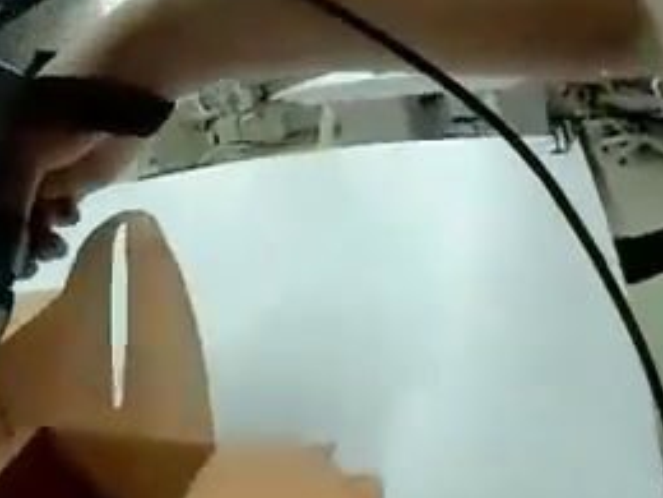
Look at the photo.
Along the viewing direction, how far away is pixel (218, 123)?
464.9 cm.
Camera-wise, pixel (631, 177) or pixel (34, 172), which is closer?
Pixel (34, 172).
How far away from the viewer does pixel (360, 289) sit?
43.5 cm.
